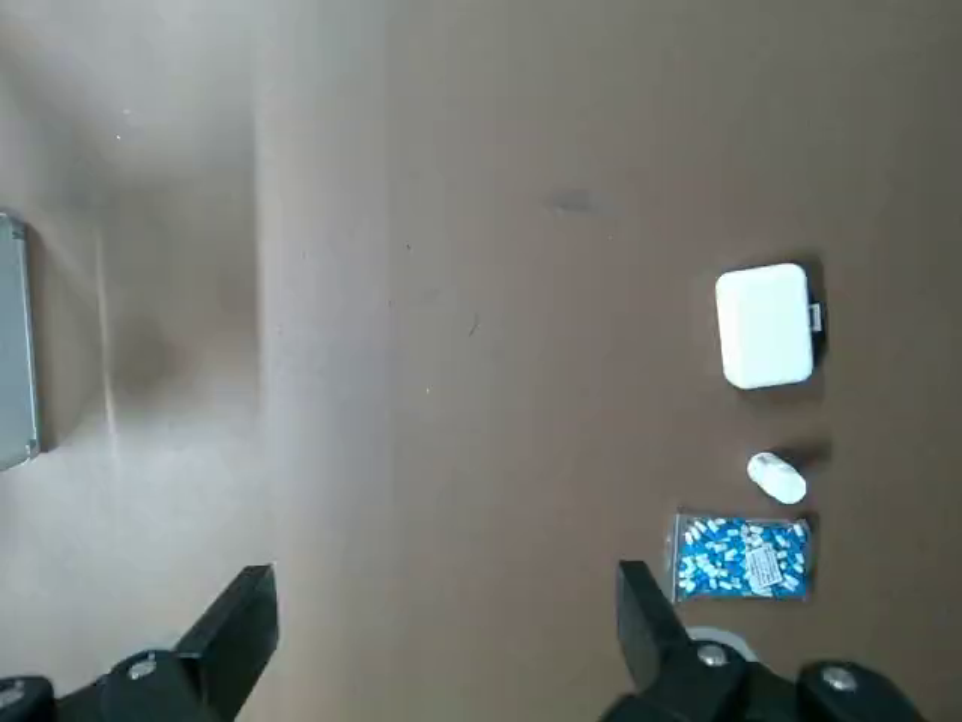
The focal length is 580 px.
If you measured straight from the small white box at column 764, row 325 to the little white vial at column 777, row 477 with a ruler, what would you get? Measure in centimeters.
13.9 cm.
What is the maximum extent of the small white box at column 764, row 325? Measure in centimeters.
10.5 cm.
How much distance separates the camera from the little white vial at column 777, row 477? Measure in centimeters.
52.6 cm.
